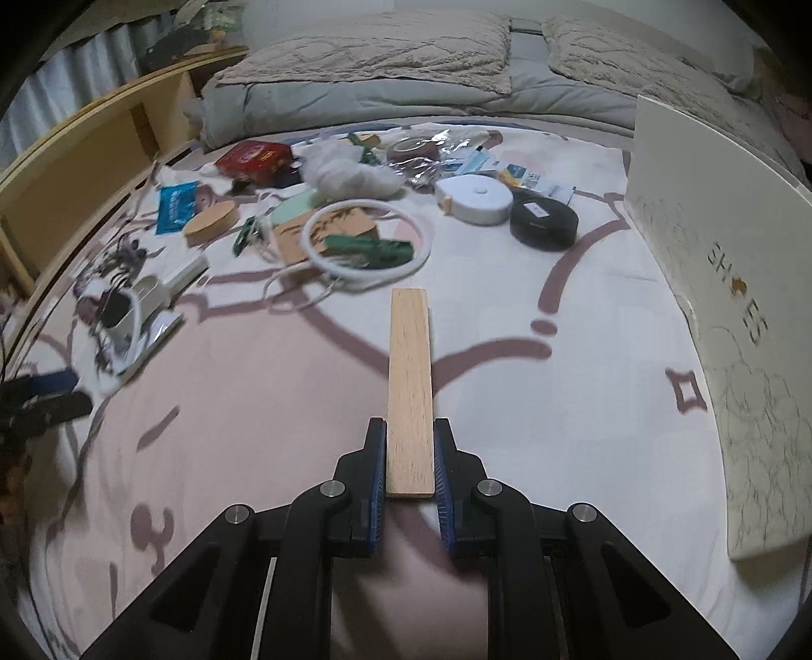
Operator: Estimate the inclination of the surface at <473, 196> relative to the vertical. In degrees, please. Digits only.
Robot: 79
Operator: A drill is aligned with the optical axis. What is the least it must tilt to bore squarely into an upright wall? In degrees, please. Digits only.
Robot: 48
